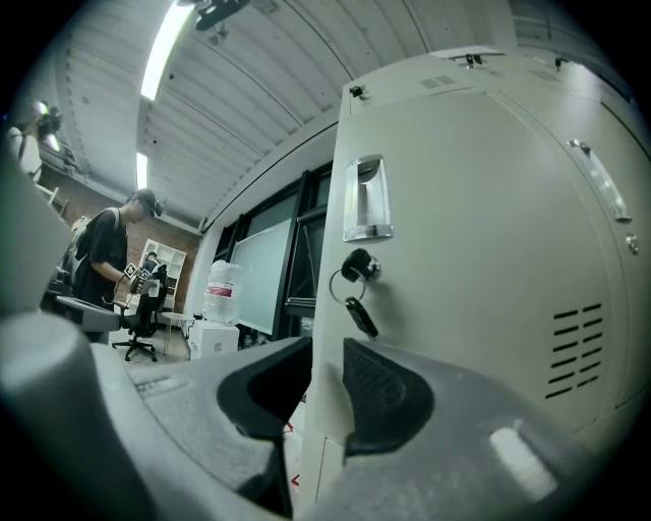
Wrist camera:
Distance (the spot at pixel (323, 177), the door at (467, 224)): 1.9 metres
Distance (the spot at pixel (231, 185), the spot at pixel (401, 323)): 3.2 metres
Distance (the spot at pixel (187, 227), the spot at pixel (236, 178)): 2.4 metres
